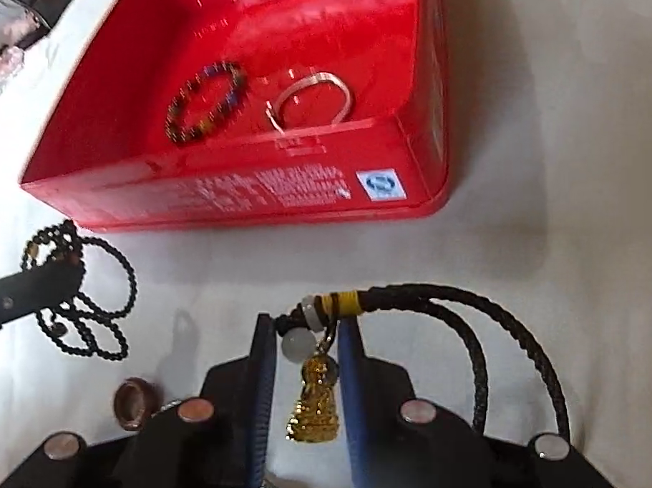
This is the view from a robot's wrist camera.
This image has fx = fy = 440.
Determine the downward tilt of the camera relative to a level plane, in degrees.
58°
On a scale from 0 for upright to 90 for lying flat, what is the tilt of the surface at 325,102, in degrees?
89°
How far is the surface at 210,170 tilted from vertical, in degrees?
1°
